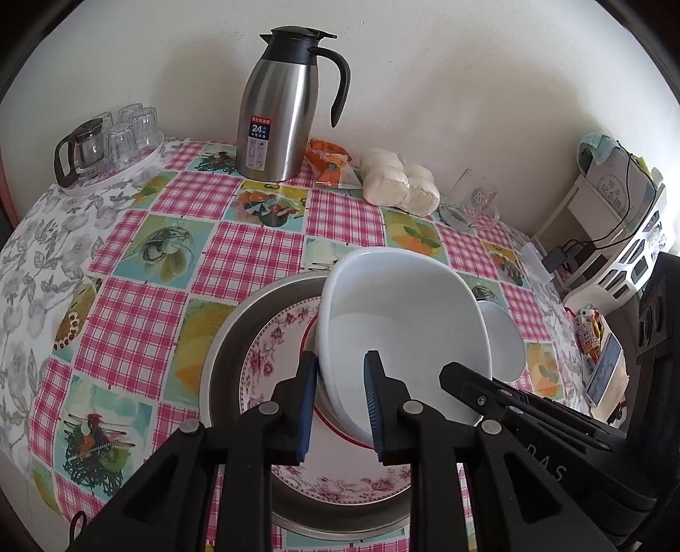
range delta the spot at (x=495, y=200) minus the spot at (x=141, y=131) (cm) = 27.2
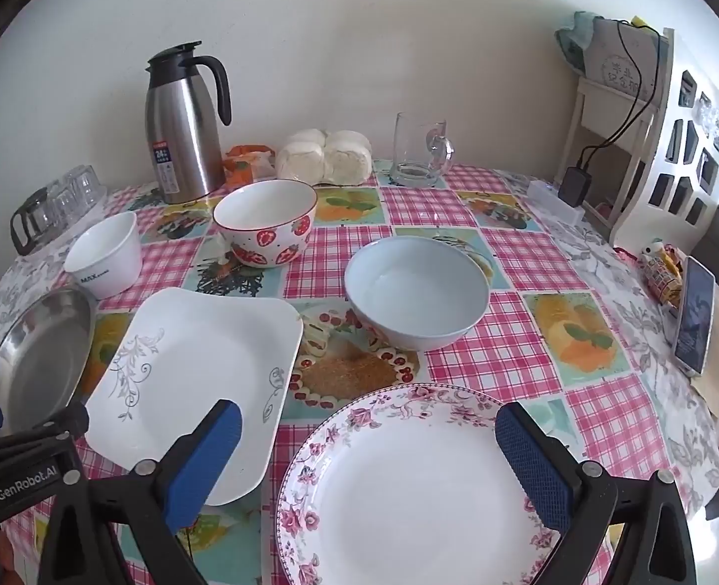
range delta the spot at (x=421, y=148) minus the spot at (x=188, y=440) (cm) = 36.6
